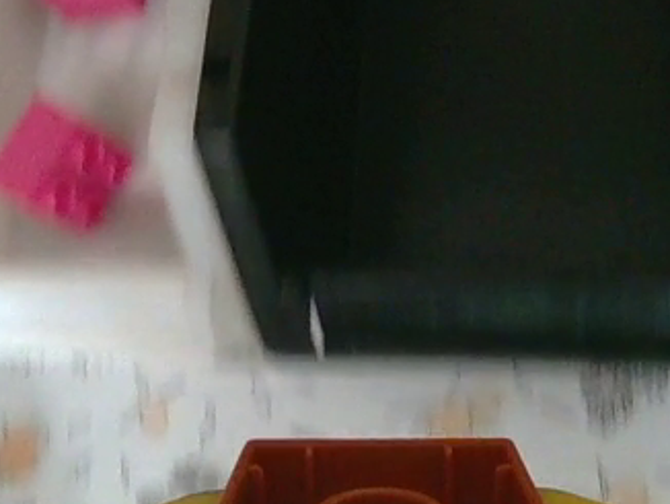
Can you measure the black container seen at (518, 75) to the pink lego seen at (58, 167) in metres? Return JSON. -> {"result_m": 0.137}
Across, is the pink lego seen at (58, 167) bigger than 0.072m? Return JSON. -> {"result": false}
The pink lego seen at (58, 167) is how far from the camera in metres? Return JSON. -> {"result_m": 0.235}
